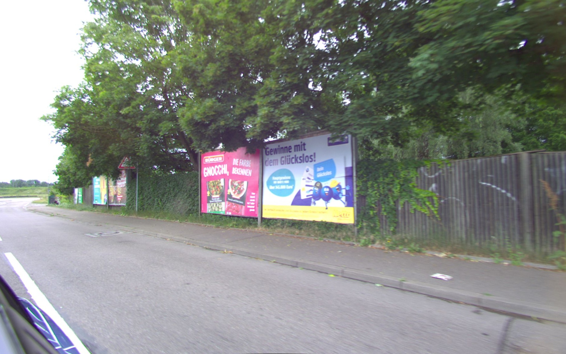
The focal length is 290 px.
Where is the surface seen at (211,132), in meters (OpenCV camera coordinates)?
(-1.90, -1.20, 8.38)

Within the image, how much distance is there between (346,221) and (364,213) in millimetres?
611

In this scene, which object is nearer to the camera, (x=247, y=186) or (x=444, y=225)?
(x=444, y=225)

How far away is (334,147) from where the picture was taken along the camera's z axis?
27.5 feet

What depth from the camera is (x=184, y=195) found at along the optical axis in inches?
540

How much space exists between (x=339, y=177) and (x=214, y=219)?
5.68 metres

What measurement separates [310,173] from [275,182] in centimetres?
151

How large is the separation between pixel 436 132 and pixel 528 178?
3610 mm

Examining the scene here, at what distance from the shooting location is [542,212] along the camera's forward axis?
213 inches

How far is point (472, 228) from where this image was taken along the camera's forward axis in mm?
6024

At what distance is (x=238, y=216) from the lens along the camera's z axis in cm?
1107

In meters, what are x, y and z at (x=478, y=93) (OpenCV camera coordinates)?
(4.75, -1.91, 7.00)

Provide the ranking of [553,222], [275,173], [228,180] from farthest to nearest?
[228,180]
[275,173]
[553,222]

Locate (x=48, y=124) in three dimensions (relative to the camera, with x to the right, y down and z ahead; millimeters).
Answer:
(-9966, -2179, 12752)

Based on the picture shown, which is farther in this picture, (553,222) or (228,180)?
(228,180)

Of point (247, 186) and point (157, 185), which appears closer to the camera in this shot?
point (247, 186)

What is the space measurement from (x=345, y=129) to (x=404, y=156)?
171cm

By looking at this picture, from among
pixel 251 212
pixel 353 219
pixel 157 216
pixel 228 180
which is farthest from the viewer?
pixel 157 216

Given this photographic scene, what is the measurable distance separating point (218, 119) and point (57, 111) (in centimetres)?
1221

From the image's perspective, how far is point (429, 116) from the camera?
922 centimetres

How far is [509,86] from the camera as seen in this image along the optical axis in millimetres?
7031

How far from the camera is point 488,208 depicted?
6002mm

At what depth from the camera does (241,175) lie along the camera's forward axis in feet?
36.5
